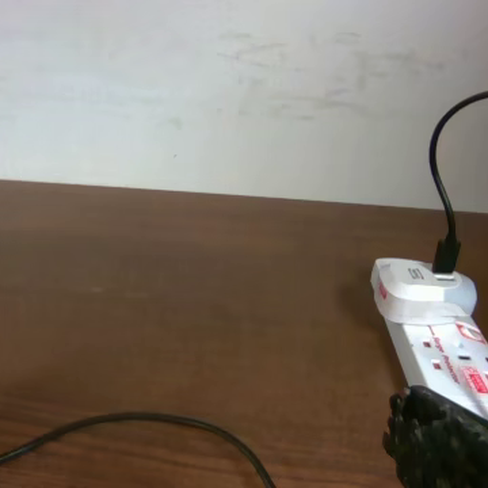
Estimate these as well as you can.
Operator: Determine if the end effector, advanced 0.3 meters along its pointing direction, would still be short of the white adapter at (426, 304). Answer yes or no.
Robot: no
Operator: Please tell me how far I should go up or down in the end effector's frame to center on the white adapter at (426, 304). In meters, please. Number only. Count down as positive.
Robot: +0.111
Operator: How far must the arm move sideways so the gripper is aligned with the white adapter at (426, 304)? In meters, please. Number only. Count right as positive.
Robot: +0.178
